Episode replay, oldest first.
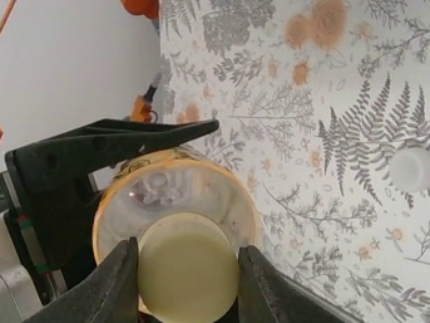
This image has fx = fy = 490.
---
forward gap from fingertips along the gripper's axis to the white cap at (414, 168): 0.162 m
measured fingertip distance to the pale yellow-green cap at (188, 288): 0.011 m
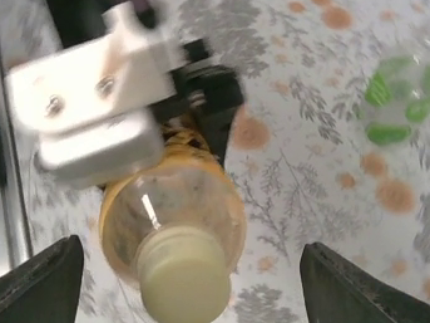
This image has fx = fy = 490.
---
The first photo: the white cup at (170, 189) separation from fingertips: 0.032 m
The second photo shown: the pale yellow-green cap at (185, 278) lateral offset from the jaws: left 0.002 m
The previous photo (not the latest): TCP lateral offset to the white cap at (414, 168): right 0.160 m
